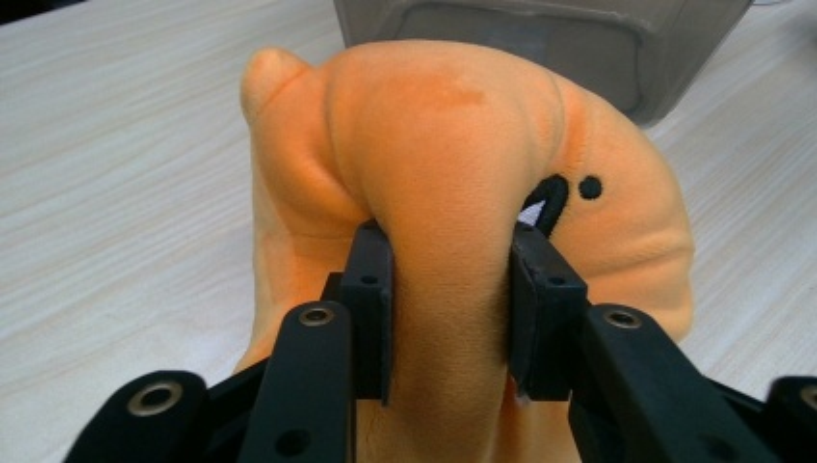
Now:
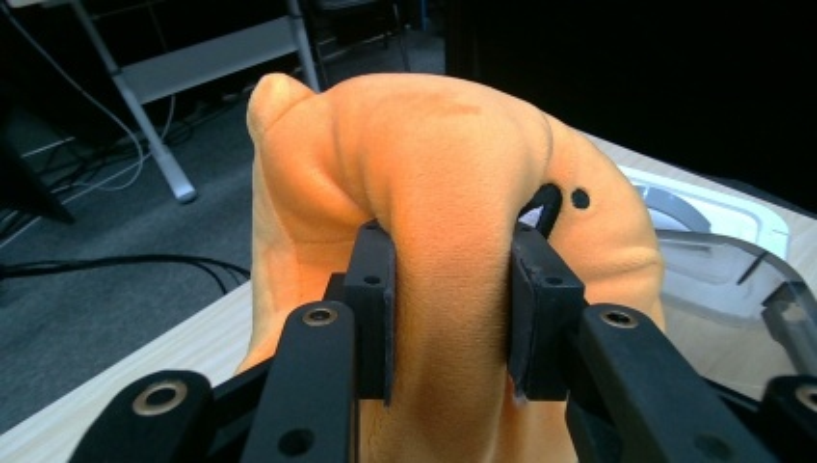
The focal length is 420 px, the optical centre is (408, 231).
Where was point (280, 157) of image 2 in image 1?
moved
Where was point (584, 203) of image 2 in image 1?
moved
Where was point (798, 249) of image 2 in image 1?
out of view
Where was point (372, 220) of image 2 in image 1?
moved
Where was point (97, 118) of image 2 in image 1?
out of view
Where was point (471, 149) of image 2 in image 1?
moved
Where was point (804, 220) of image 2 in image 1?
out of view
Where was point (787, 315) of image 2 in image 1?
out of view
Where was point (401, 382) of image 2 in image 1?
moved
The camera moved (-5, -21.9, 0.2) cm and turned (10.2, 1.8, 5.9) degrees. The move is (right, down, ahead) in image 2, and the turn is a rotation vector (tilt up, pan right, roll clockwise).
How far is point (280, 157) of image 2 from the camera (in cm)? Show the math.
Match in image 1: it moved, so can't triangulate
Depth ≈ 11.4 cm
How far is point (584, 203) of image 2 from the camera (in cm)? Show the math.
Match in image 1: it moved, so can't triangulate
Depth ≈ 11.3 cm
